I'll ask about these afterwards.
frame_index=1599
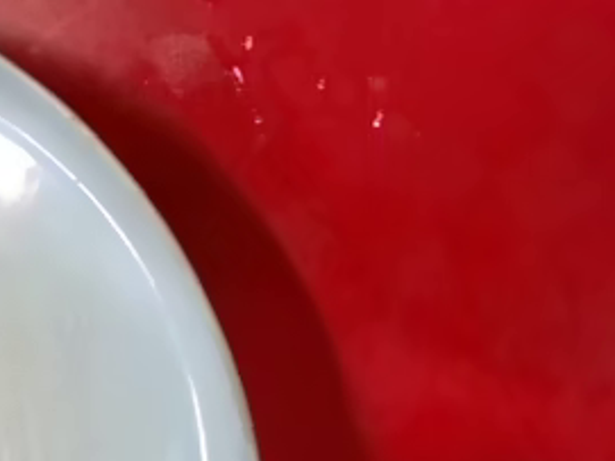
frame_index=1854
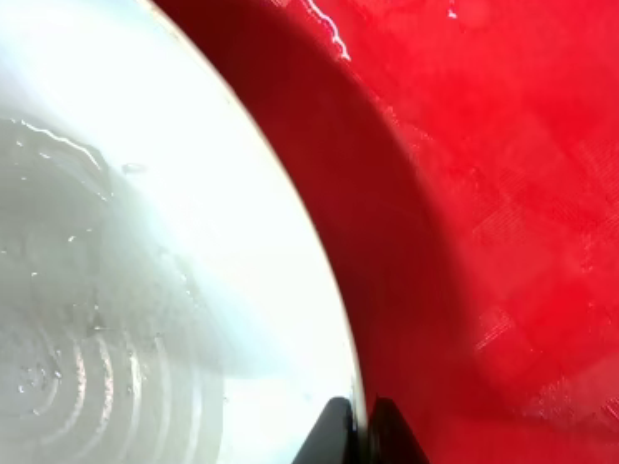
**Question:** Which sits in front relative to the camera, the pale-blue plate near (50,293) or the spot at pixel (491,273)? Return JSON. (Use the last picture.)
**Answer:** {"estimate": "spot at pixel (491,273)"}

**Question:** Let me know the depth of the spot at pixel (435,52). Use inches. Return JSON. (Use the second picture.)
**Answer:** {"estimate_in": 3.4}

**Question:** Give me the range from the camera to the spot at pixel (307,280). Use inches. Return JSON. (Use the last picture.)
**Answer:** {"estimate_in": 3.8}

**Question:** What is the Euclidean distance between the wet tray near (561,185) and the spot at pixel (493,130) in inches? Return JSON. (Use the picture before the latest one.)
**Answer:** {"estimate_in": 0.5}

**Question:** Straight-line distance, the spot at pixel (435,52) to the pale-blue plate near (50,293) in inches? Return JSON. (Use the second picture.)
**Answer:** {"estimate_in": 3.6}

